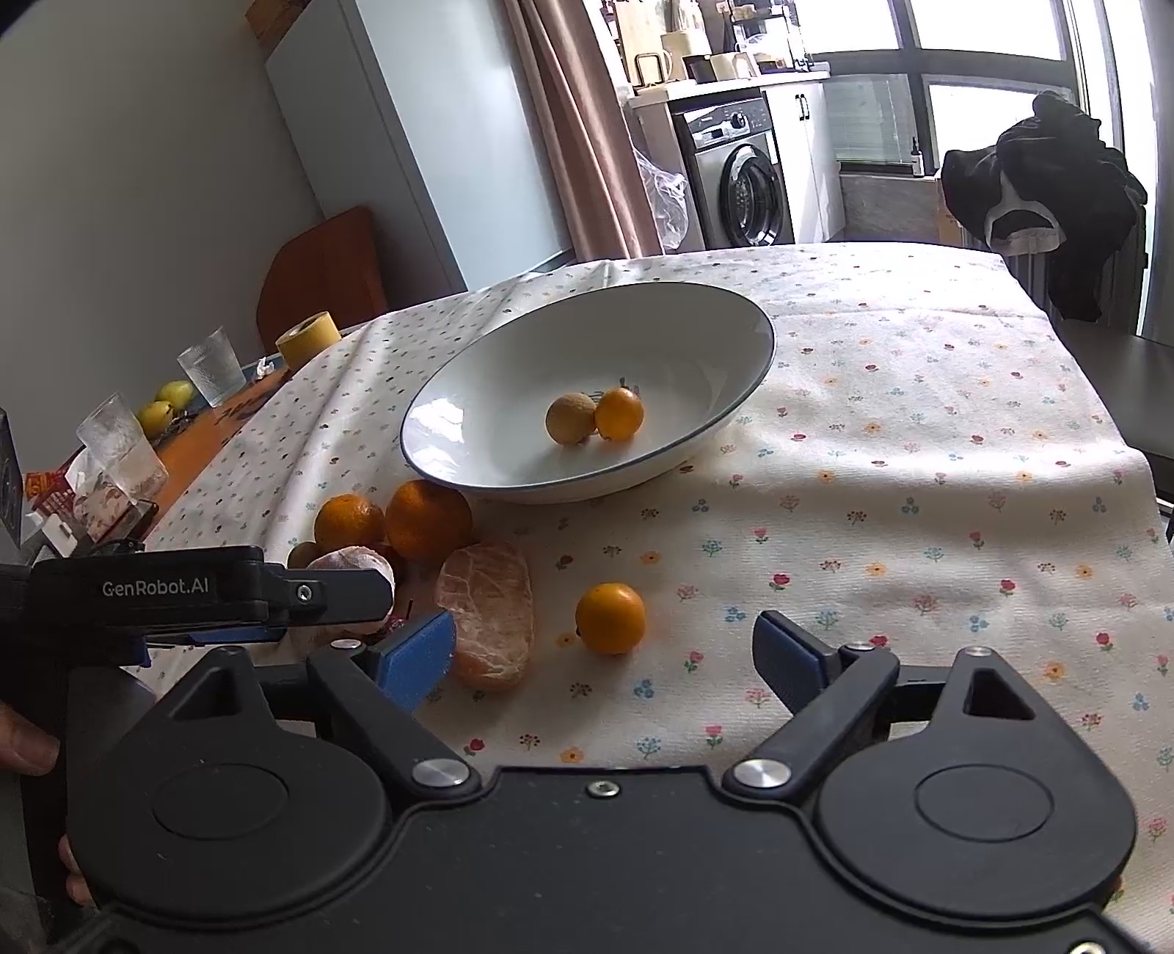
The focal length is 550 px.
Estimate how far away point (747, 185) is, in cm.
168.3
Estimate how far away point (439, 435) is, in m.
0.299
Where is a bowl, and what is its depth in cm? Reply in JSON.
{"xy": [695, 349], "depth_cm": 31.5}
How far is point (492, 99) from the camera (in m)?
0.977
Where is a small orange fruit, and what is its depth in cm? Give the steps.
Pixel: (609, 614)
Edge pixels: (610, 583), (610, 654)
Span in pixels = 654 - 583 = 71 px
Actual span: about 2.5 cm
Depth = focal length * actual span / span in pixels = 550 * 2.5 / 71 = 19.4 cm
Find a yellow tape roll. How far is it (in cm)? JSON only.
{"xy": [303, 343], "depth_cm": 58.3}
